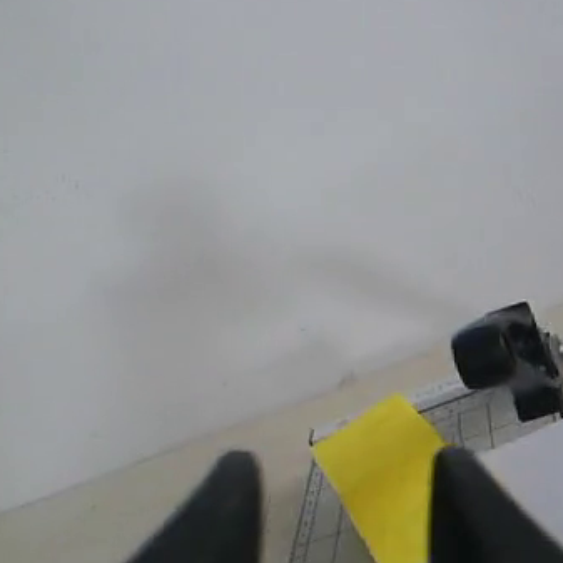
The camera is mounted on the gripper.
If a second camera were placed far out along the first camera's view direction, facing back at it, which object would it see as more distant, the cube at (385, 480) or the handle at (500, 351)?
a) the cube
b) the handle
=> b
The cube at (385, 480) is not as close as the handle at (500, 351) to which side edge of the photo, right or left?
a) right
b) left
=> a
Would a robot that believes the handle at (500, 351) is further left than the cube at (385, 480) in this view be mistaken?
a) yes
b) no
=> a
